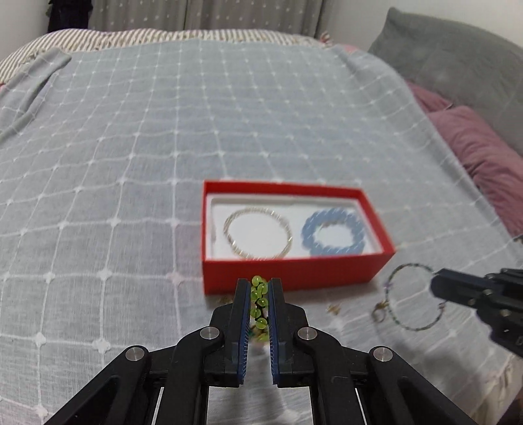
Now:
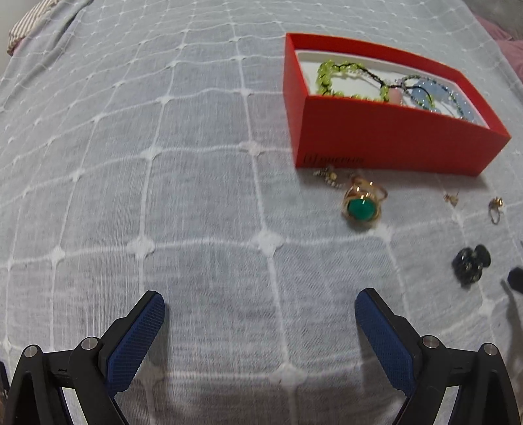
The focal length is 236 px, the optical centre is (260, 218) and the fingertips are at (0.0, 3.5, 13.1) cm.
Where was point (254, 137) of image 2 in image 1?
[177, 268]
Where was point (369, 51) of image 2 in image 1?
[275, 189]
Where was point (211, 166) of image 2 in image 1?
[146, 292]
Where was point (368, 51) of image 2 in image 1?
[275, 189]
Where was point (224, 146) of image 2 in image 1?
[155, 276]
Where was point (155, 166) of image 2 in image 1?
[107, 287]
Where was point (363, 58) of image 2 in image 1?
[270, 196]
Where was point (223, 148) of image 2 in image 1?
[154, 278]
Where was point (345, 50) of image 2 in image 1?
[253, 191]
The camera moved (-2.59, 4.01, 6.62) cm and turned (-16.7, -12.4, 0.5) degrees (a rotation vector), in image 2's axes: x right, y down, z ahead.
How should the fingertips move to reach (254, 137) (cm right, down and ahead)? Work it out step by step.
Match in image 1: (177, 268)
Lens distortion: too large to triangulate
Depth ≈ 15.3 cm
Right of the camera ≈ -0.4 cm
Down from the camera ≈ -5.5 cm
From the fingertips = (right, down, depth) − fingertips = (-0.4, -5.5, 15.3) − (0.0, 3.5, 13.1) = (-0.4, -9.0, 2.2) cm
Is that point where the fingertips would close? no
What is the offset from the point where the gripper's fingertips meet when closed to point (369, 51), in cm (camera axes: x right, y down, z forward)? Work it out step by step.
Match in image 1: (275, 189)
Lens distortion: too large to triangulate
Depth ≈ 13.7 cm
Right of the camera ≈ 8.6 cm
Down from the camera ≈ -13.3 cm
From the fingertips = (right, down, depth) − fingertips = (8.6, -13.3, 13.7) − (0.0, 3.5, 13.1) = (8.6, -16.8, 0.6) cm
Is that point where the fingertips would close? no
